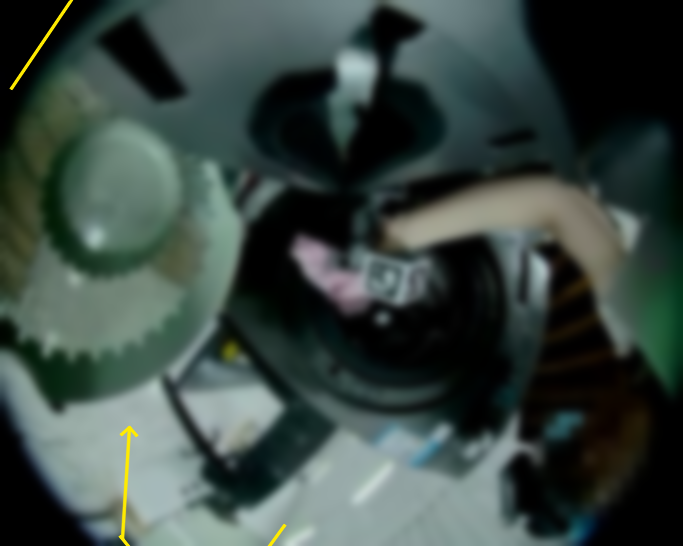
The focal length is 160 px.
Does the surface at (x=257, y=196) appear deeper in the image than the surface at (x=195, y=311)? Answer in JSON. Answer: {"result": true}
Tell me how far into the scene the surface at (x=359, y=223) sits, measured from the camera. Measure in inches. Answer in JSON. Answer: {"result_in": 10.6}
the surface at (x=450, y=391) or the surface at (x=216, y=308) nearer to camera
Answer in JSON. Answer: {"result": "surface at (x=216, y=308)"}
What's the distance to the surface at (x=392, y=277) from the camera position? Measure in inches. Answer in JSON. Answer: {"result_in": 8.7}
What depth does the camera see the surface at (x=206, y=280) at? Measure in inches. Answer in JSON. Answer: {"result_in": 7.3}
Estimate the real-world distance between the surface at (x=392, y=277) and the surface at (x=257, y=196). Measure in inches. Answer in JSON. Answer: {"result_in": 18.0}
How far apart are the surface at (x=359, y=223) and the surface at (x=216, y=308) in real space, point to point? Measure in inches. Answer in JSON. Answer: {"result_in": 9.9}
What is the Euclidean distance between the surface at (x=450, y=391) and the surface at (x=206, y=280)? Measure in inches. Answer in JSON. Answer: {"result_in": 16.9}
